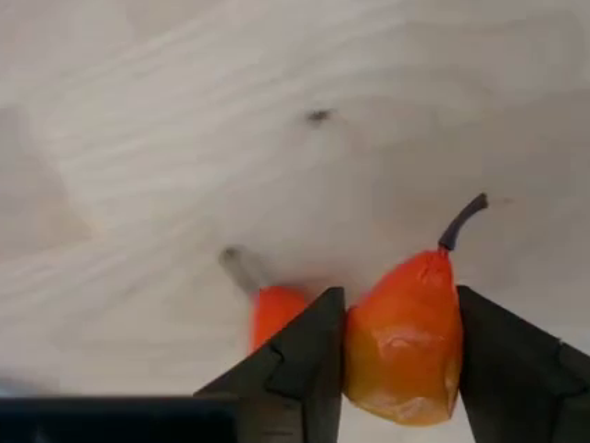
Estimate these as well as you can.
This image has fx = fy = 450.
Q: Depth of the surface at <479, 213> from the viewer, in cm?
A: approximately 11 cm
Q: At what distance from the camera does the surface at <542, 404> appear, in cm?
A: approximately 6 cm
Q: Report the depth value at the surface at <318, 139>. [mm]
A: approximately 119 mm
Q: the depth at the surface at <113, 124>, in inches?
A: approximately 6 in
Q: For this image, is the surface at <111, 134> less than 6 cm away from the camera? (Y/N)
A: N
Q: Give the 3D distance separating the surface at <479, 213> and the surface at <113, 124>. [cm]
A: approximately 11 cm
